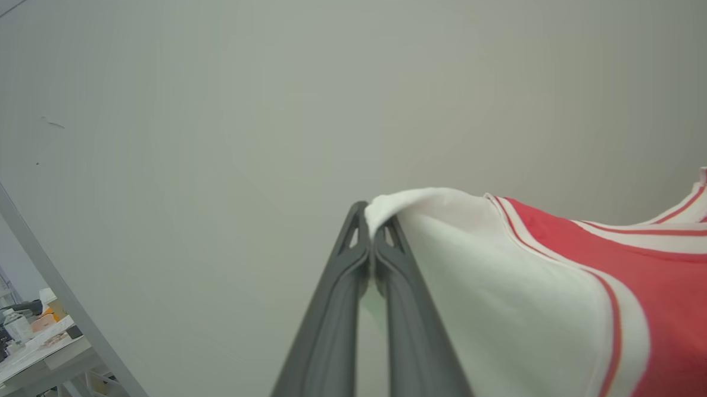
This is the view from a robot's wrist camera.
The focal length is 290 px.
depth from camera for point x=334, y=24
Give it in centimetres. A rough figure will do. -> 36
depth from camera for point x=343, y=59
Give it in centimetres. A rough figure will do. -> 37
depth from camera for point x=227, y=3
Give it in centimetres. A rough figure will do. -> 34
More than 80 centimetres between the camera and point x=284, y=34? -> No
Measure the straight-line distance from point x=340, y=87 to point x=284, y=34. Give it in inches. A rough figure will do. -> 4
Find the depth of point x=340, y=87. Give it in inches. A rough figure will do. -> 15
